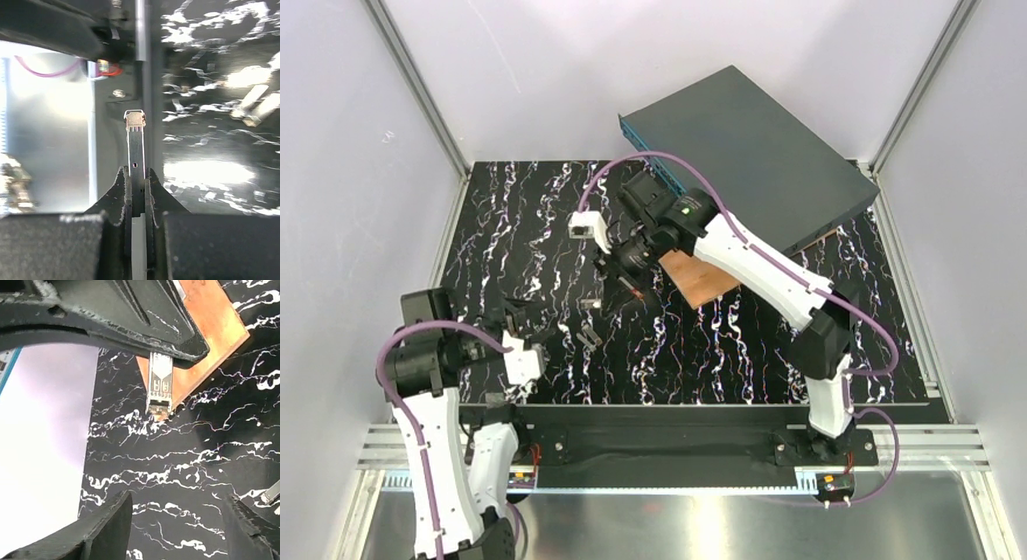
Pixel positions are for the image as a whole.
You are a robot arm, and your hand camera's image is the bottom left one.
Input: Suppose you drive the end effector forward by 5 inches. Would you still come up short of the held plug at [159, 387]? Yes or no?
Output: No.
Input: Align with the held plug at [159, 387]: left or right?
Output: left
